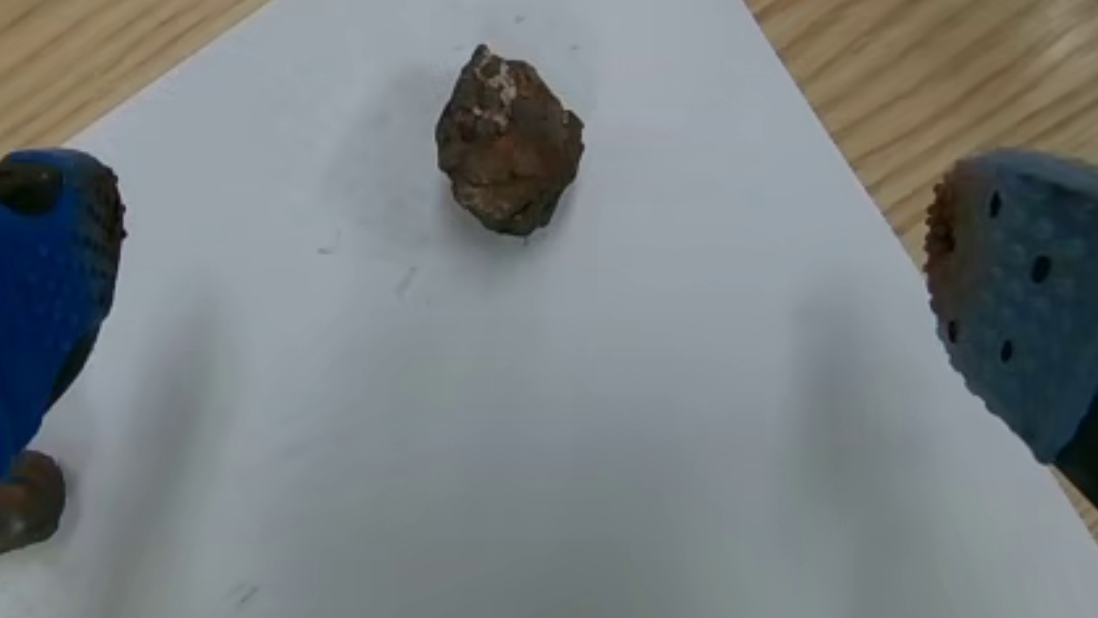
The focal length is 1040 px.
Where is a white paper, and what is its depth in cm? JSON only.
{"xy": [457, 548], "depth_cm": 16.6}
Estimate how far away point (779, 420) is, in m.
0.17
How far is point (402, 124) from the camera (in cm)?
16.3
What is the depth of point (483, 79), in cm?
14.6
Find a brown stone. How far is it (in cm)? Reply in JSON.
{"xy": [507, 140], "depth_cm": 14.3}
